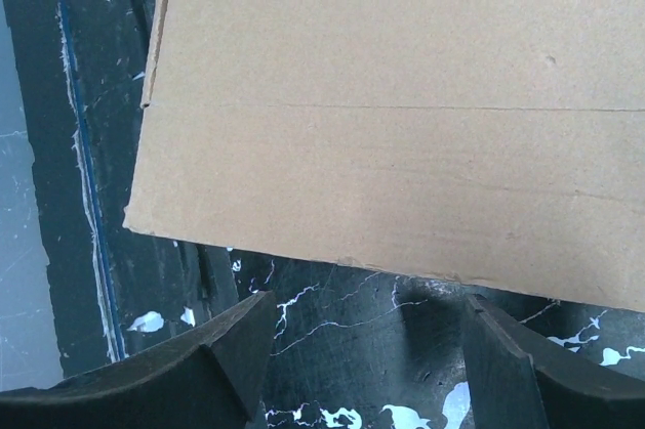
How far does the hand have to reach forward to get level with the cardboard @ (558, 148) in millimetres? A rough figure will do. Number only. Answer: 30
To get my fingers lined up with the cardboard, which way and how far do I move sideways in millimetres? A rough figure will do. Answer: 61 right
